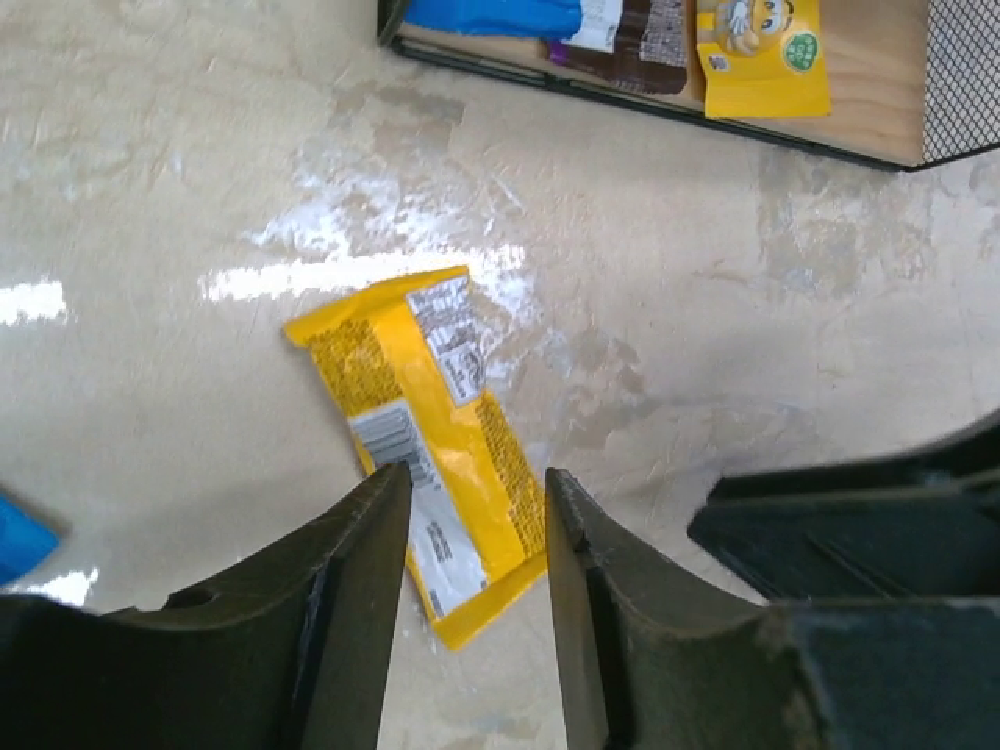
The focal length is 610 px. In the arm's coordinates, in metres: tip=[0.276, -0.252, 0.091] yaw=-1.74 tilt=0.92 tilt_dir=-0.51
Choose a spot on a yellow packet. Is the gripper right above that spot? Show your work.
Yellow packet: at (394, 347)
Spot straight below the gripper: (408, 454)
Gap right in the image ≈ -0.005 m
Gap up in the image ≈ 0.036 m
Image right, in the arm's axes = (cos(yaw), sin(yaw)) = (cos(-1.74), sin(-1.74)) = (-0.168, -0.986)
Image up, in the arm's axes = (-sin(yaw), cos(yaw)) = (0.986, -0.168)
Move = gap right × image right + gap up × image up = -0.005 × (-0.168, -0.986) + 0.036 × (0.986, -0.168) = (0.036, -0.001) m
New position = tip + move = (0.276, -0.252) + (0.036, -0.001) = (0.312, -0.253) m
Length of the move = √(0.036² + (-0.001)²) = 0.036 m
Lined up (within 0.02 m)? 0.036 ≥ 0.02, so no
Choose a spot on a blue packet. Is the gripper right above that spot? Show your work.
Blue packet: at (25, 539)
Spot straight below the gripper: (408, 454)
Gap right in the image ≈ -0.106 m
Gap up in the image ≈ -0.021 m
Image right, in the arm's axes = (cos(yaw), sin(yaw)) = (cos(-1.74), sin(-1.74)) = (-0.168, -0.986)
Image up, in the arm's axes = (-sin(yaw), cos(yaw)) = (0.986, -0.168)
Move = gap right × image right + gap up × image up = -0.106 × (-0.168, -0.986) + (-0.021) × (0.986, -0.168) = (-0.003, 0.108) m
New position = tip + move = (0.276, -0.252) + (-0.003, 0.108) = (0.273, -0.144) m
Length of the move = √((-0.003)² + 0.108²) = 0.108 m
Lined up (within 0.02 m)? 0.108 ≥ 0.02, so no
